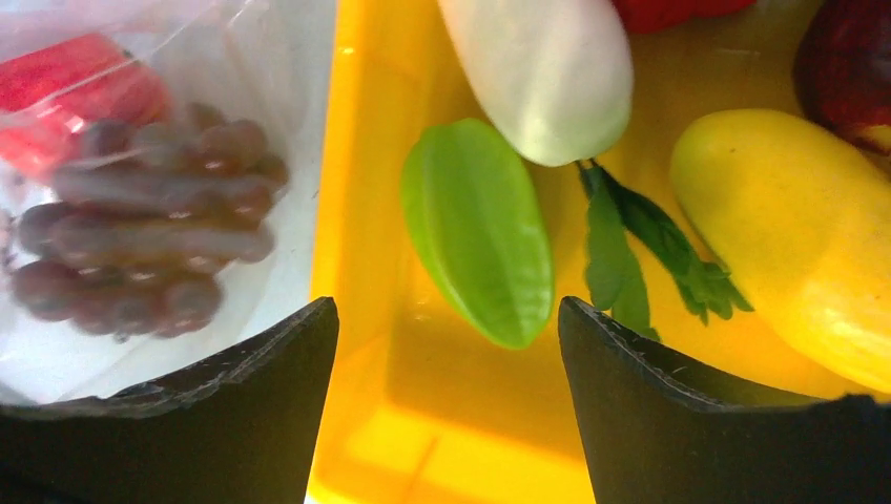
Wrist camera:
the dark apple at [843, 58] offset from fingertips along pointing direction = 4.7cm
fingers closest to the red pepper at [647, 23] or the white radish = the white radish
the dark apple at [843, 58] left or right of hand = right
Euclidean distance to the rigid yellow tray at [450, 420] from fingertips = 10.8cm
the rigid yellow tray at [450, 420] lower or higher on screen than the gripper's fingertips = lower
